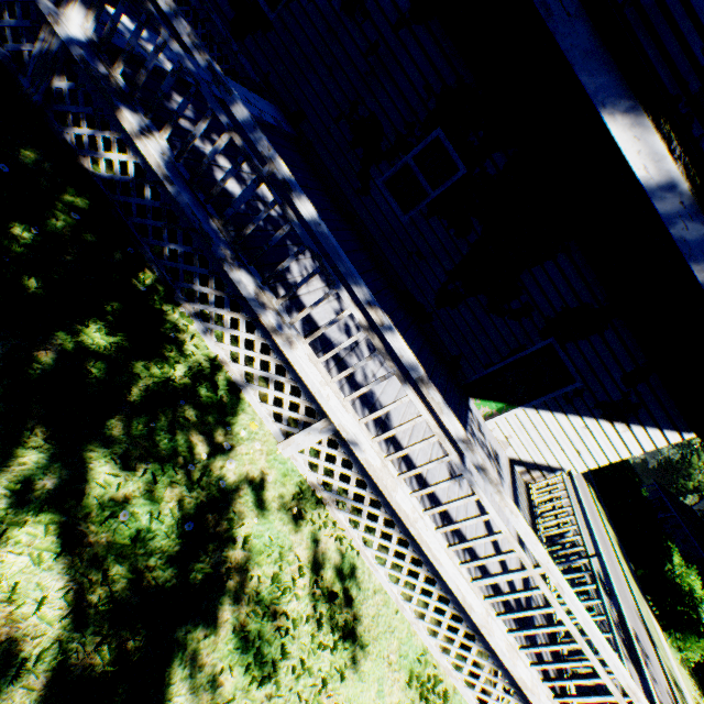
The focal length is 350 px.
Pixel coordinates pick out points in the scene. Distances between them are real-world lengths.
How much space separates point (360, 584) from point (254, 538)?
1657mm

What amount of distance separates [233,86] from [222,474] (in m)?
6.65

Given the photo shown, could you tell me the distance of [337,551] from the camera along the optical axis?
4305 mm

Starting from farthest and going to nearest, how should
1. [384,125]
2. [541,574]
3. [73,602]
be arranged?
[384,125], [541,574], [73,602]

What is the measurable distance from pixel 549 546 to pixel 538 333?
5.39 metres

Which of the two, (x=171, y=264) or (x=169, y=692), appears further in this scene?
(x=171, y=264)

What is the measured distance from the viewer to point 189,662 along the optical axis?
2.65 m

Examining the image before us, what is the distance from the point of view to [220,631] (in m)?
2.91

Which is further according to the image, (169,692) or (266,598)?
(266,598)

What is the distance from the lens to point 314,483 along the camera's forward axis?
446 cm

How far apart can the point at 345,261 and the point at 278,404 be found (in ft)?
7.56

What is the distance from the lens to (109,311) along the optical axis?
348 centimetres

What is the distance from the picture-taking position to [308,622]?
3.51m

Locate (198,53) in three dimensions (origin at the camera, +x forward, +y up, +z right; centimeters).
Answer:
(327, 277, -142)

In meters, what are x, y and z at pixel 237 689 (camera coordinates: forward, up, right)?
(2.80, -2.68, -0.92)

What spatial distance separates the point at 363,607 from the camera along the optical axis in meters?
4.19

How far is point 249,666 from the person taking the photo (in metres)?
2.92

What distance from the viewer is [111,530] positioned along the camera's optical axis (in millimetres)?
2682

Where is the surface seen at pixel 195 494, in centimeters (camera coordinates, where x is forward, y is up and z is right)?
(331, -134, -147)

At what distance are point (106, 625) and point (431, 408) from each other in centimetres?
506

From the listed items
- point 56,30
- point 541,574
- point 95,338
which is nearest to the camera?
point 95,338

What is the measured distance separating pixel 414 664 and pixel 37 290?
581cm

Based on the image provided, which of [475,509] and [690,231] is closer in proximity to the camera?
[690,231]
